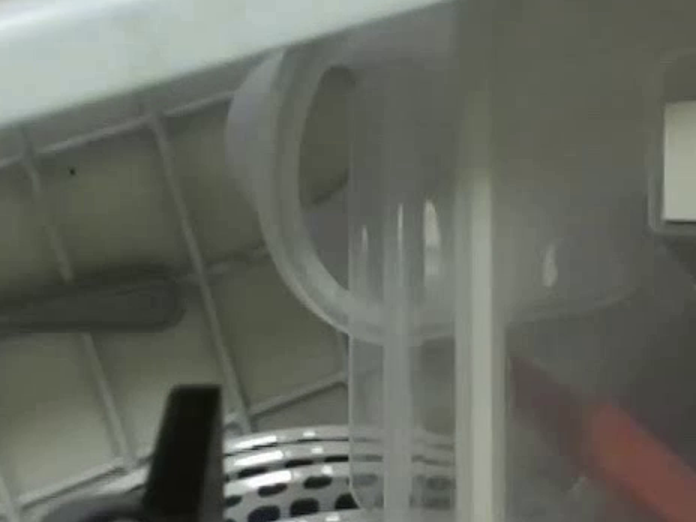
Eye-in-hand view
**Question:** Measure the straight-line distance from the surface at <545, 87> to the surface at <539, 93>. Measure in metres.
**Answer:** 0.002 m

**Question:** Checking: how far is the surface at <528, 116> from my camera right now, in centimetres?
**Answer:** 27.1 cm

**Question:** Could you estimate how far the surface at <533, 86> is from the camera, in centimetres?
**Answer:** 27.0 cm

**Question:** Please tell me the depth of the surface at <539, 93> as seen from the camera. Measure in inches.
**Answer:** 10.7 in

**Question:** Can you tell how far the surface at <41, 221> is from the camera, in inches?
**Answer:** 11.2 in

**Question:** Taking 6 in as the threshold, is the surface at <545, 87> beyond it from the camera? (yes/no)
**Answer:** yes

